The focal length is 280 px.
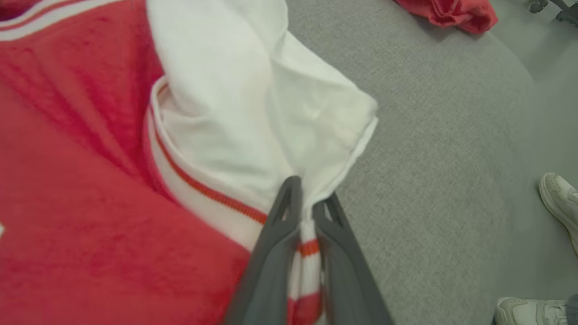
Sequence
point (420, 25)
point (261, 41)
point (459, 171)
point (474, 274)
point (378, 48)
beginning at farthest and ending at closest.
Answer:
1. point (420, 25)
2. point (378, 48)
3. point (459, 171)
4. point (474, 274)
5. point (261, 41)

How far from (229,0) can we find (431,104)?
0.561 feet

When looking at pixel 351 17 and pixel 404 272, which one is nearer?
pixel 404 272

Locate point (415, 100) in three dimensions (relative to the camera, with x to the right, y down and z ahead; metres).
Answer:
(0.099, -0.049, 0.214)

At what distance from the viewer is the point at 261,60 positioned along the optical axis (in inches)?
5.08

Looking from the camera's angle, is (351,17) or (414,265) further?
(351,17)

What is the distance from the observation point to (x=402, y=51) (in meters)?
0.245

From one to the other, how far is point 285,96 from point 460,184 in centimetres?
14.7

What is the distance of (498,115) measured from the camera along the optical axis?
0.255m

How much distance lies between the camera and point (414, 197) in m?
0.167

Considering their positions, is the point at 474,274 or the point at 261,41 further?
the point at 474,274

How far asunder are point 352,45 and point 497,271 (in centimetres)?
19.7

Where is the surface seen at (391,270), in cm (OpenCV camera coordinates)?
(5.3, 5.5, 13.8)

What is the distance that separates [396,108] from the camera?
0.655ft

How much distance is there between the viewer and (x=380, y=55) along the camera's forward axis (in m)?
0.229

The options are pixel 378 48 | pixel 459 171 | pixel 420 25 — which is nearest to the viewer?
pixel 459 171

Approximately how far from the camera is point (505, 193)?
0.702 ft

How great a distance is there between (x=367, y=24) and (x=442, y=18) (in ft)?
0.269

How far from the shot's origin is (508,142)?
9.53 inches

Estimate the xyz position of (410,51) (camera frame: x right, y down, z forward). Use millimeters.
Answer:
(111, -102, 251)

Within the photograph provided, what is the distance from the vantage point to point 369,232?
143 millimetres

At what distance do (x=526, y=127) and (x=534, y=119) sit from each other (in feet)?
0.110

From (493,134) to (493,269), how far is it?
123 millimetres
